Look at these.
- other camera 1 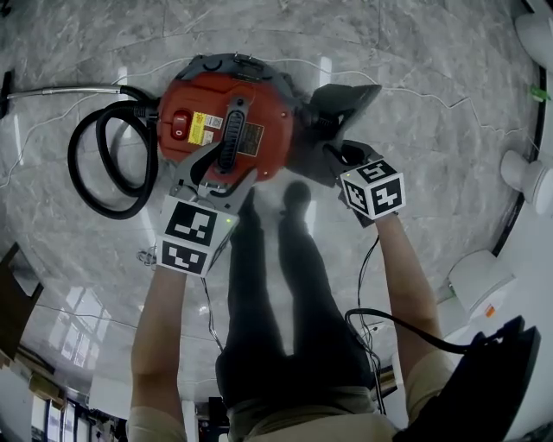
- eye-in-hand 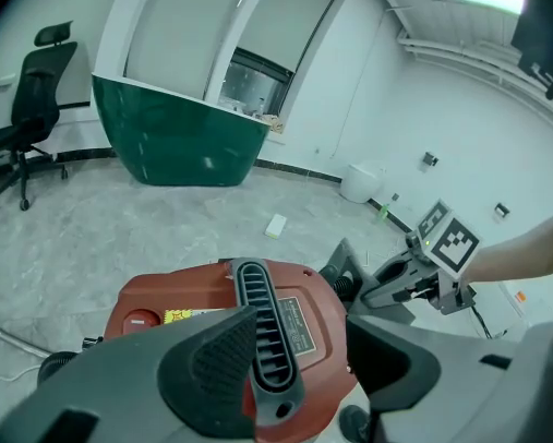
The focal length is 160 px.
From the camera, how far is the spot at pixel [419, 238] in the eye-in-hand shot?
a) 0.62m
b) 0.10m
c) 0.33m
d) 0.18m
d
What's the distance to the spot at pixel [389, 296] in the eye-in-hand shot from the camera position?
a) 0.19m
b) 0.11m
a
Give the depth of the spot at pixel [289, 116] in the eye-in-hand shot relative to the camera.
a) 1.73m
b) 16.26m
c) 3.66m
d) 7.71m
a
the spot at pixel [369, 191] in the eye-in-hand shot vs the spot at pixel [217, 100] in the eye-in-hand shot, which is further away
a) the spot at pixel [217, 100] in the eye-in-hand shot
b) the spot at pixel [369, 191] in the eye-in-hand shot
b
